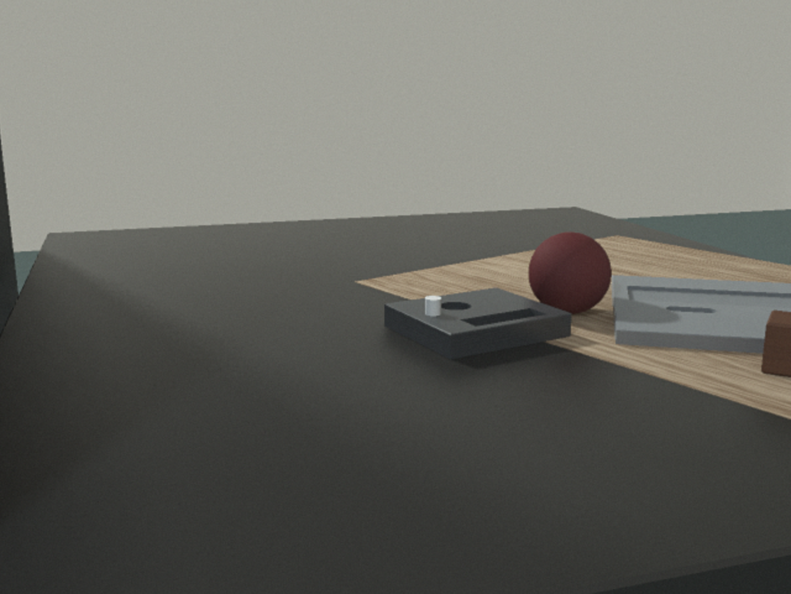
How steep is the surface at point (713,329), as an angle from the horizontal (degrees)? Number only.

1

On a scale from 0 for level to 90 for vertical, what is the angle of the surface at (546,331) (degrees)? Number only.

90

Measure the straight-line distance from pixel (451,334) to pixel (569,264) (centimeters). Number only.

11.5

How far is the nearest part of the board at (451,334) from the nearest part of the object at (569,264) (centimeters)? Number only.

1.0

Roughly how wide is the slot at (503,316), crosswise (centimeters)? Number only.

1.7

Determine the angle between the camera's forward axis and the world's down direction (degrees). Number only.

76

